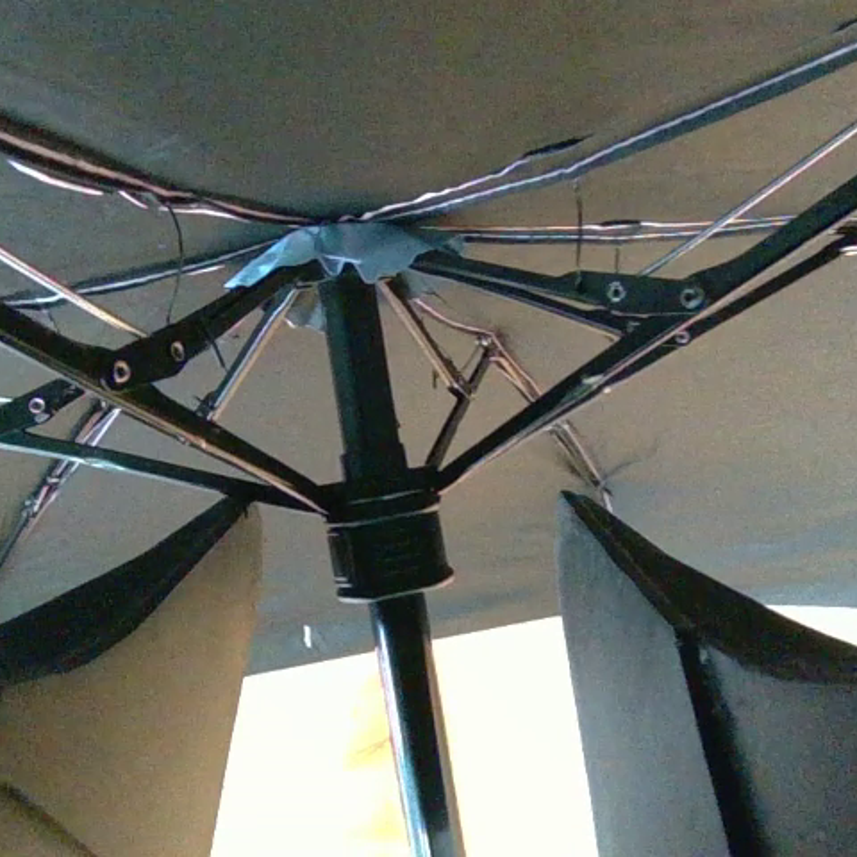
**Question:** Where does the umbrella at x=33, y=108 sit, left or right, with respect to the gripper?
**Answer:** left

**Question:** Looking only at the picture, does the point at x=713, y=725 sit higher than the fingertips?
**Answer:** no

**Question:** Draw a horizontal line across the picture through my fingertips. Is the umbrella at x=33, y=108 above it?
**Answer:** yes

